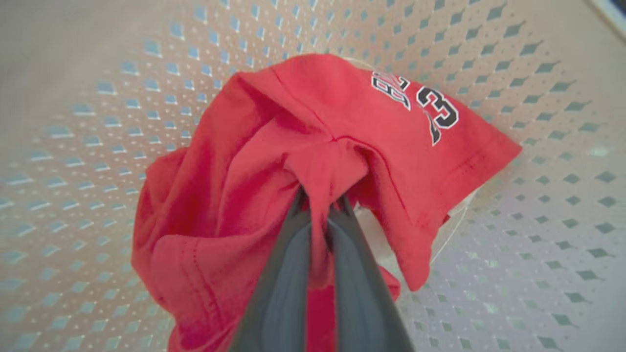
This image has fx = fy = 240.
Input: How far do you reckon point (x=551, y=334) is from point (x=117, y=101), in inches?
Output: I get 8.5 inches.
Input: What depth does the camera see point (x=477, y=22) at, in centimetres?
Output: 12.1 centimetres from the camera.
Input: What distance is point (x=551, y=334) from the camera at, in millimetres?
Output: I'd estimate 100 millimetres.
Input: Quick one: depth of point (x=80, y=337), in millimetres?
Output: Roughly 104 millimetres from the viewpoint.
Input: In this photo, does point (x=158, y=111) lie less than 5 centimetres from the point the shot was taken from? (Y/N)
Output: N.
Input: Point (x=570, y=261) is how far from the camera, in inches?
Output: 4.4 inches.
